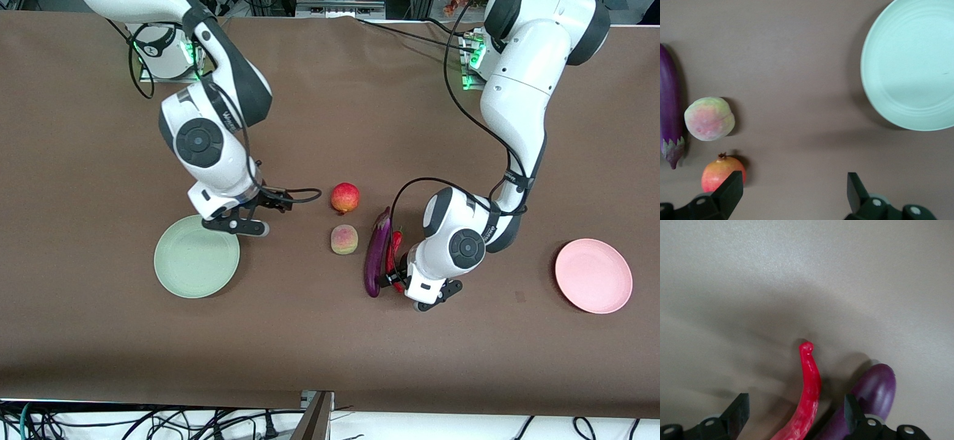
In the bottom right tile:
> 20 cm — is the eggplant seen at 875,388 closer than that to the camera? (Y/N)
Y
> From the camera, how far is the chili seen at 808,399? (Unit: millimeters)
It's 158 mm away.
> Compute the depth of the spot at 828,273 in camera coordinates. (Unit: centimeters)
I'd say 14.7 cm.
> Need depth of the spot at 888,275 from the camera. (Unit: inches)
Looks like 6.1 in.
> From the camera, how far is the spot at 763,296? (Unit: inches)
Maybe 5.7 in.
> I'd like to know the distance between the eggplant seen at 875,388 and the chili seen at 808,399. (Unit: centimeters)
Roughly 5.8 cm.
